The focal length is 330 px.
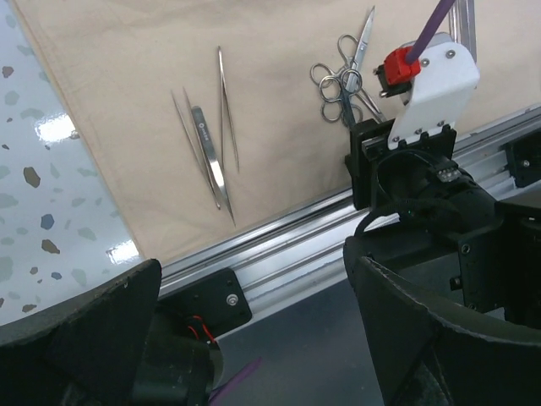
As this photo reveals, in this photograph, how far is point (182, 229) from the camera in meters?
0.359

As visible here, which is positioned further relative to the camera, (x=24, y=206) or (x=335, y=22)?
(x=335, y=22)

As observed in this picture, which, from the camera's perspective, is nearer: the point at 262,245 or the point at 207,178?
the point at 207,178

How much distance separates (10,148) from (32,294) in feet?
0.484

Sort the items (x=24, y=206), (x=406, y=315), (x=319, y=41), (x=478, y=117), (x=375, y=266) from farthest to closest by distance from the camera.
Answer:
(x=478, y=117) > (x=319, y=41) > (x=24, y=206) > (x=375, y=266) > (x=406, y=315)

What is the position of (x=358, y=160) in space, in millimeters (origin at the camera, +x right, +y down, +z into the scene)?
(73, -40, 290)

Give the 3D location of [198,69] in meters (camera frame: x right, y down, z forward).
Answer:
(-0.080, -0.141, 0.339)

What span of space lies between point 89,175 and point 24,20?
0.480 feet

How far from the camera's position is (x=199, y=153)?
0.352m

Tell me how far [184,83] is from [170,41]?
42 millimetres

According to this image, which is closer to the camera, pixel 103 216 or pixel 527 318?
pixel 527 318

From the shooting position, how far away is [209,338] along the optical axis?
380 millimetres

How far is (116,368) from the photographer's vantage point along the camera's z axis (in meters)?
0.102

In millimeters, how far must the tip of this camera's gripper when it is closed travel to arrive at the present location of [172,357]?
149

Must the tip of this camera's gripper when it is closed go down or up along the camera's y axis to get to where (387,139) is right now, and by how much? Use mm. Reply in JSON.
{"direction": "up", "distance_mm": 78}

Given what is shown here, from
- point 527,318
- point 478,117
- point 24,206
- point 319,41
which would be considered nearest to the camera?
point 527,318

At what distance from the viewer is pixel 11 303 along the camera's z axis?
12.97 inches

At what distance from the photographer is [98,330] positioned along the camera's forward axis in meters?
0.092

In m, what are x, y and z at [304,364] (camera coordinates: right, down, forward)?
(0.037, 0.206, 0.426)

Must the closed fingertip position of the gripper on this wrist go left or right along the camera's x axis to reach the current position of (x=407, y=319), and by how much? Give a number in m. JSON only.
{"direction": "right", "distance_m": 0.045}

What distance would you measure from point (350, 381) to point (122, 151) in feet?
1.344

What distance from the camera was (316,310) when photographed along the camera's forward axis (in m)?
0.418

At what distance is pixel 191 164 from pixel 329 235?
0.185 metres

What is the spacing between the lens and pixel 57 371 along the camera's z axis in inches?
2.94

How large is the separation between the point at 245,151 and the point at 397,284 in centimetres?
28.3

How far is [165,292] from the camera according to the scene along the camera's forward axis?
1.175 ft

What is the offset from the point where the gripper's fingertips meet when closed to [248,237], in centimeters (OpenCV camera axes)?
(-2.3, 1.2, 23.4)
